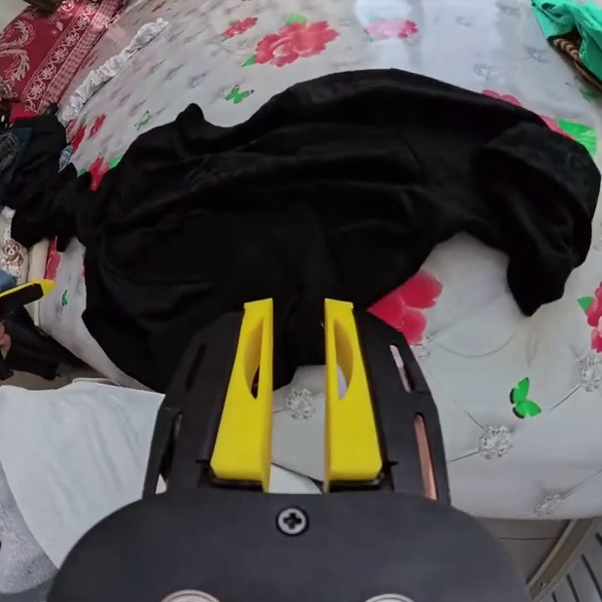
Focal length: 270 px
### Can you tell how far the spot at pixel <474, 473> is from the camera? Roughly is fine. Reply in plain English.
The distance from the camera to the spot at pixel <474, 473> comes out to 19 cm.

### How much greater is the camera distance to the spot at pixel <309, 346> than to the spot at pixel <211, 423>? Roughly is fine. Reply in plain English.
Along the optical axis, the spot at pixel <309, 346> is offset behind the spot at pixel <211, 423> by 18 cm.

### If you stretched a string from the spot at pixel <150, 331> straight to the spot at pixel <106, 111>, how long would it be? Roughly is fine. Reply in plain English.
The straight-line distance between the spot at pixel <150, 331> and the spot at pixel <106, 111> is 69 cm.

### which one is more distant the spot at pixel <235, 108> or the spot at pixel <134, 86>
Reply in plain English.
Out of the spot at pixel <235, 108> and the spot at pixel <134, 86>, the one further from the camera is the spot at pixel <134, 86>.

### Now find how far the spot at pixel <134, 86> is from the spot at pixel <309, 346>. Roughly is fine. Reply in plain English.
The 3D distance between the spot at pixel <309, 346> and the spot at pixel <134, 86> comes to 76 cm.

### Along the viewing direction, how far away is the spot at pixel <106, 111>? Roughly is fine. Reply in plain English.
The camera sees the spot at pixel <106, 111> at a depth of 52 cm.

